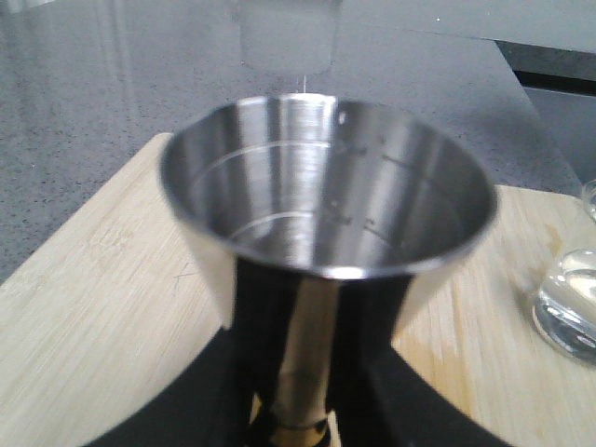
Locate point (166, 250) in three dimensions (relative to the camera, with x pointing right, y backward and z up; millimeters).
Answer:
(-63, -218, -21)

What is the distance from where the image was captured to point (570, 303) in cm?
20.6

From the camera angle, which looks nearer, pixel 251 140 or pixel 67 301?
pixel 251 140

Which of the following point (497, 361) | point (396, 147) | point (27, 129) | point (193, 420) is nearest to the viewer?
point (193, 420)

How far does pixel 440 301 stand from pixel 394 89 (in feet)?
1.03

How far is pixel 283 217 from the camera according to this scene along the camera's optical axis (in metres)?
0.09

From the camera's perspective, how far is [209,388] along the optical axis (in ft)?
0.23

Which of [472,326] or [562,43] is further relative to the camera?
[562,43]

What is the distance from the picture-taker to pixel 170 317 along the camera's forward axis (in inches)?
7.31

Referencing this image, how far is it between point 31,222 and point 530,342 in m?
0.26

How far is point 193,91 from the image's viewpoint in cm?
42.7

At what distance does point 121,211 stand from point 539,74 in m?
0.68

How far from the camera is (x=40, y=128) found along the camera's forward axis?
0.34m

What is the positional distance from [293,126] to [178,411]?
0.166 feet

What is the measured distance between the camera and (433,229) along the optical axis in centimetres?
7.8

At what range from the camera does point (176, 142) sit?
0.07 metres

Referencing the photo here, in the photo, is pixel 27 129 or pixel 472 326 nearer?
pixel 472 326

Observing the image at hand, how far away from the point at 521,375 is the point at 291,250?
0.426ft

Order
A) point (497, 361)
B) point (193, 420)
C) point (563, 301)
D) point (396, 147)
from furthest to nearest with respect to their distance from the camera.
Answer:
point (563, 301) > point (497, 361) > point (396, 147) > point (193, 420)

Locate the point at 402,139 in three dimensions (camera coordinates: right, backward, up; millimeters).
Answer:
(18, -81, 12)

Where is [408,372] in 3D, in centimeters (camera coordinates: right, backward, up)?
(1.8, -7.5, -2.7)

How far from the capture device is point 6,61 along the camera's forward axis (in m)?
0.45

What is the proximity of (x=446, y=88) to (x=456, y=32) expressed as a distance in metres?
0.25
